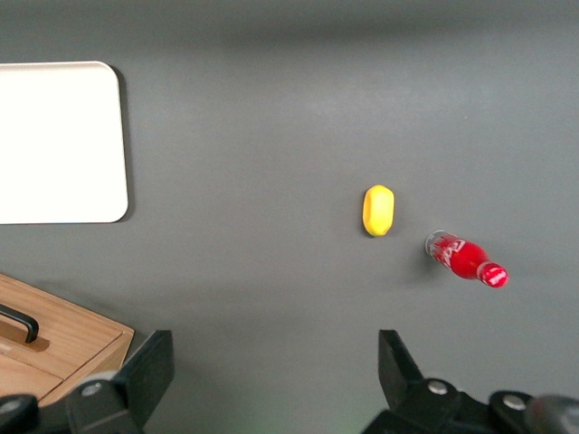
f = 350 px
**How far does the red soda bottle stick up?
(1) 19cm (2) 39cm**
(1) 19cm

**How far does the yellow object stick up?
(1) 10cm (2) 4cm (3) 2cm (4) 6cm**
(2) 4cm

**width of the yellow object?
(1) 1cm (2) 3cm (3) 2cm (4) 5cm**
(4) 5cm

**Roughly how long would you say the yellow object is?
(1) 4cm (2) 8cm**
(2) 8cm

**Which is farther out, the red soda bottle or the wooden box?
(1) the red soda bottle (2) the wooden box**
(2) the wooden box

